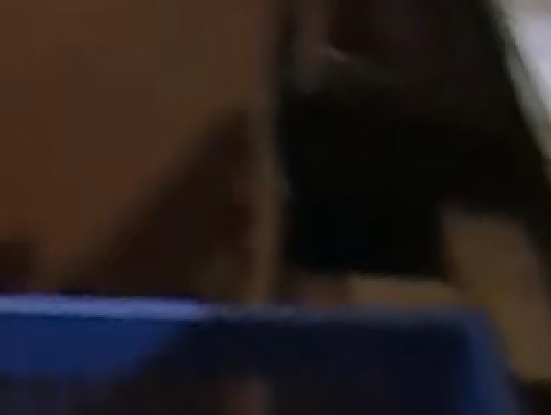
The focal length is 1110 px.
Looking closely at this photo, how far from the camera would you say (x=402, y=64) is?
153.8 cm

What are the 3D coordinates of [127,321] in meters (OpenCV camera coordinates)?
(-0.118, 0.092, 0.898)

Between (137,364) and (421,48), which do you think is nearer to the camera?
(137,364)

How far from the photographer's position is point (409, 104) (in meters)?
1.602

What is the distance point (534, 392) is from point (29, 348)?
1.468 feet

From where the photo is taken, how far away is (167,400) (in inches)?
36.57

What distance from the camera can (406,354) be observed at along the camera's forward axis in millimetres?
917

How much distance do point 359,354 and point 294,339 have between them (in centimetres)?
5.8

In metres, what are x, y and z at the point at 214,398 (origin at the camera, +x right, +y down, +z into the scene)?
(-0.051, 0.160, 0.931)

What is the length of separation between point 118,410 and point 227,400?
91 mm

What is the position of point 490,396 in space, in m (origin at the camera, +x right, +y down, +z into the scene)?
(0.185, 0.163, 0.944)

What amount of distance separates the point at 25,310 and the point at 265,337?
19.2 cm

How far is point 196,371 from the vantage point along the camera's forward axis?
0.915 meters

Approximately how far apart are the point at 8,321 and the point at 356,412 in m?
0.296

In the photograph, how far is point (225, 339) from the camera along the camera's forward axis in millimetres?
901

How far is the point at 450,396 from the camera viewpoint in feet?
3.078

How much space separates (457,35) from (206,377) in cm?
76.7

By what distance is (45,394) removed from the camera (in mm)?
924

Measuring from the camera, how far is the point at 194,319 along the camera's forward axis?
2.927ft

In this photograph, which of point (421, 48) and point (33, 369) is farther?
point (421, 48)
